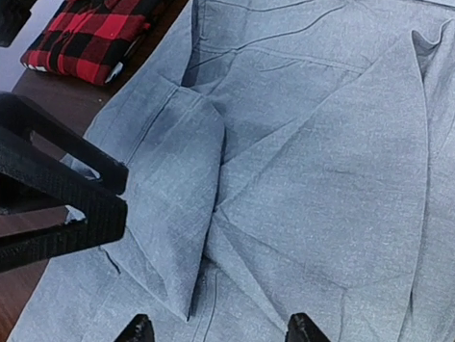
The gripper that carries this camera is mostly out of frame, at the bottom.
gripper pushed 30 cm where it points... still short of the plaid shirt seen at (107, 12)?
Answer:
Yep
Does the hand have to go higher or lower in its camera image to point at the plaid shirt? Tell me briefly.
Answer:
Should be up.
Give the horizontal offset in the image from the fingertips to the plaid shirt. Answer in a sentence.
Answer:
It's 15 cm to the left.
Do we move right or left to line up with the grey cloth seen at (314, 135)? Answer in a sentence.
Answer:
The answer is right.
